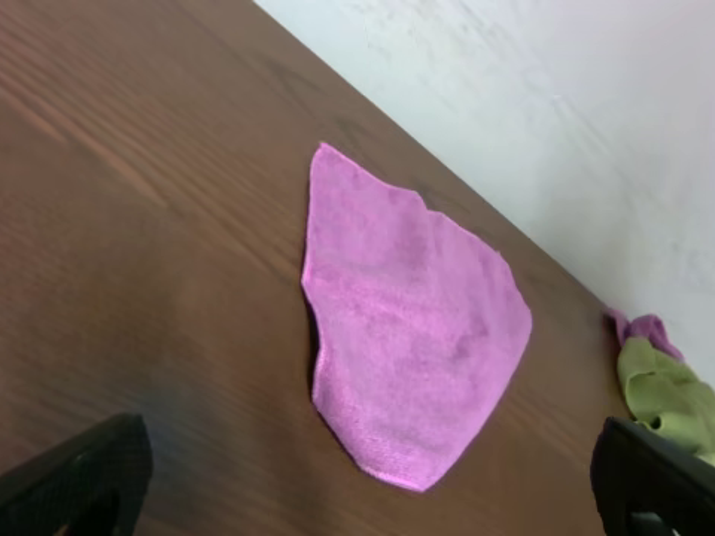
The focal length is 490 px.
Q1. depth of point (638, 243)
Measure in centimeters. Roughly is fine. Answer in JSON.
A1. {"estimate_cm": 71}

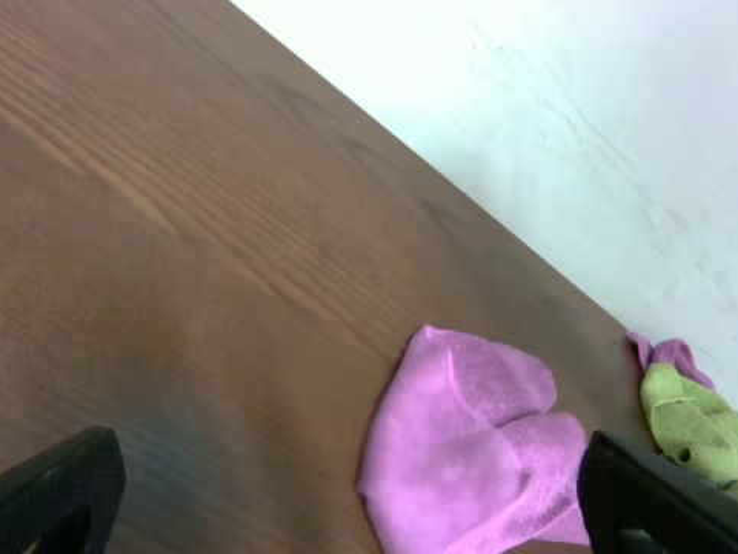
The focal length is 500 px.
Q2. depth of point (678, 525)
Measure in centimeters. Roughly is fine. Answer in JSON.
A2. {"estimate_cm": 7}

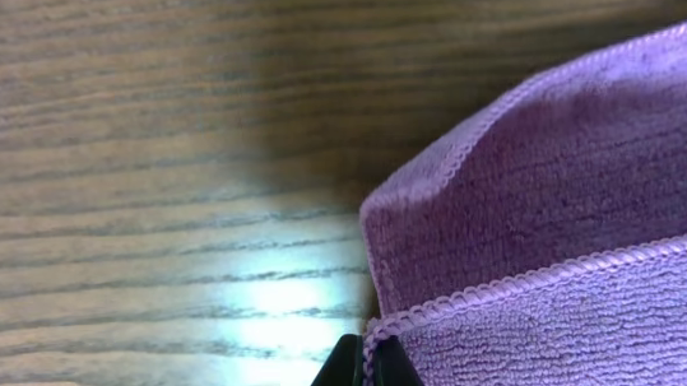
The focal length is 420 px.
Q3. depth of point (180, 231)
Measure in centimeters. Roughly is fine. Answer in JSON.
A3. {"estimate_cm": 14}

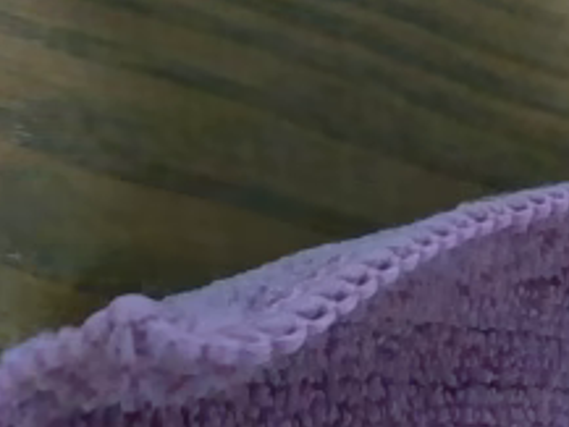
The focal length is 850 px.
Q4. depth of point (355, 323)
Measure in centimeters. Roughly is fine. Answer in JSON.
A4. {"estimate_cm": 9}

